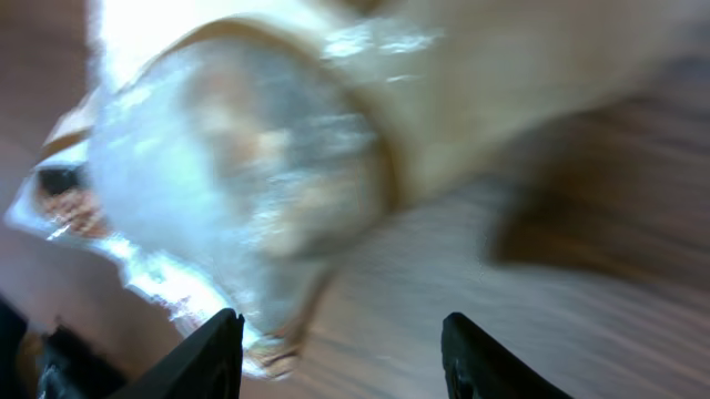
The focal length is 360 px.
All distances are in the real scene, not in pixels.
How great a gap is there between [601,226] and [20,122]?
12.68 inches

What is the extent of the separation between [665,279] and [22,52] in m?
0.303

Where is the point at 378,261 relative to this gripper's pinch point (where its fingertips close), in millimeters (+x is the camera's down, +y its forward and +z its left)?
(-12, 35, -10)

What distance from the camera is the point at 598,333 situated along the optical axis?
0.100 m

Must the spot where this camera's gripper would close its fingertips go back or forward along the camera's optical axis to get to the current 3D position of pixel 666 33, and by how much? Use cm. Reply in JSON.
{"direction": "back", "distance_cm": 2.3}

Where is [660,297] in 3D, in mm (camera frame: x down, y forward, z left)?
(25, 89, -77)

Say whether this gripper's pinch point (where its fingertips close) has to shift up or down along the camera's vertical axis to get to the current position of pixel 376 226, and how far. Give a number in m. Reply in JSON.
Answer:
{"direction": "up", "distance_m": 0.025}

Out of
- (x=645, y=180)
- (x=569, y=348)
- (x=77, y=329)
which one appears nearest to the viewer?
(x=645, y=180)

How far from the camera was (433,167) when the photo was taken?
0.350 ft

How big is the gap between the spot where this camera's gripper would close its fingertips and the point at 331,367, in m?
0.085

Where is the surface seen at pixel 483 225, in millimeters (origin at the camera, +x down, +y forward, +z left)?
(8, 105, -38)

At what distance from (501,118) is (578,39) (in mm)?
23

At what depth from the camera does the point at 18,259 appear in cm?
35.4

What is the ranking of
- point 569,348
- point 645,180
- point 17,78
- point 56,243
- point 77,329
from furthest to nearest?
point 77,329
point 56,243
point 17,78
point 569,348
point 645,180

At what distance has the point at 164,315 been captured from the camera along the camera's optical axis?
0.235 m

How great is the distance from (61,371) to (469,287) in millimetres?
405

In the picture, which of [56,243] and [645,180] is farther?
[56,243]

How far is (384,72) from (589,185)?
0.200 ft

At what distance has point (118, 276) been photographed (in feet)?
0.819

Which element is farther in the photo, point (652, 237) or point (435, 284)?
point (435, 284)

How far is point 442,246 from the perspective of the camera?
0.376ft

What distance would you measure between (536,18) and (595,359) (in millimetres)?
95

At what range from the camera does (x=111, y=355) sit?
12.58 inches

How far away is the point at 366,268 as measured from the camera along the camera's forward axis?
0.439ft

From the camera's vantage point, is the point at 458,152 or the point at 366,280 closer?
the point at 458,152

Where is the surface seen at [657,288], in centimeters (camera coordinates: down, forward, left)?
(2.3, 8.9, -7.6)

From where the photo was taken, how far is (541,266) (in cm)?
10.1
